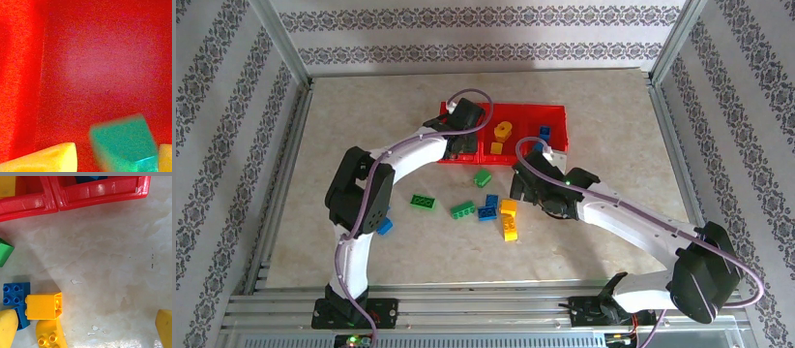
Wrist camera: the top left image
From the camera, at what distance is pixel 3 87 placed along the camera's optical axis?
0.115 metres

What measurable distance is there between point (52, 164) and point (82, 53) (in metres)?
0.100

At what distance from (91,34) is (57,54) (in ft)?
0.097

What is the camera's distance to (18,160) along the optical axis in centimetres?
7.9

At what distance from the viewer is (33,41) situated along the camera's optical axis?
14.7cm

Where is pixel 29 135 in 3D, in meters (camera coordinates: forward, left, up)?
(0.146, 0.036, -0.031)

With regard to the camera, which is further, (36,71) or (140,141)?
(36,71)

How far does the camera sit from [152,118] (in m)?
0.147

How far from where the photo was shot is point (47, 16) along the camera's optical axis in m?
0.165

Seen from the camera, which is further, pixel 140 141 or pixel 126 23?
pixel 126 23

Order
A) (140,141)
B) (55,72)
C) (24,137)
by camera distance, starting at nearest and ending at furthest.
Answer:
(140,141) < (24,137) < (55,72)

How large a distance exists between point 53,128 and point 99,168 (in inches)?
1.63

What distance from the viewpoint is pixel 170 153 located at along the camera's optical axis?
78 millimetres

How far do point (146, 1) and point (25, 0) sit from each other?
0.086m

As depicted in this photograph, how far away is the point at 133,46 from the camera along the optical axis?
156mm

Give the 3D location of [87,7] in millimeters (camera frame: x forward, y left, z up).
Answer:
(163, -1, 59)

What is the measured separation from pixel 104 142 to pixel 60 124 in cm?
4.9

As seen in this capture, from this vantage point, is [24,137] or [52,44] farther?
[52,44]

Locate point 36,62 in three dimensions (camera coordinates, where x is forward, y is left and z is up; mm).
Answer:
(153, 33, 16)

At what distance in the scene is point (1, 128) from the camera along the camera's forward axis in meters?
0.115

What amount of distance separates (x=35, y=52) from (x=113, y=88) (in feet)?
0.196

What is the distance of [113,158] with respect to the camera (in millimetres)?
112

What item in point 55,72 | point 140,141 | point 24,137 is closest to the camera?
point 140,141
